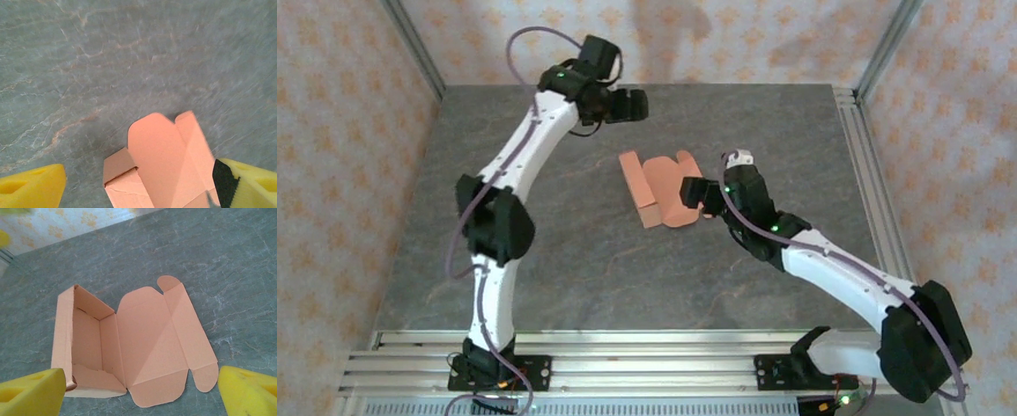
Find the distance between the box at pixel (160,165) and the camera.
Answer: 30.2 centimeters
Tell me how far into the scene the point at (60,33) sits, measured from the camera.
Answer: 28.1 centimeters
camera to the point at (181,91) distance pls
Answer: 32.9 centimeters
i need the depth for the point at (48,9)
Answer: 28.0 centimeters
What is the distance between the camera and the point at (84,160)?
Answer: 27.0 centimeters
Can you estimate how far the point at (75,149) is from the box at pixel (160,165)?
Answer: 14.7 centimeters
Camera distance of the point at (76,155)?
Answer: 26.8 centimeters
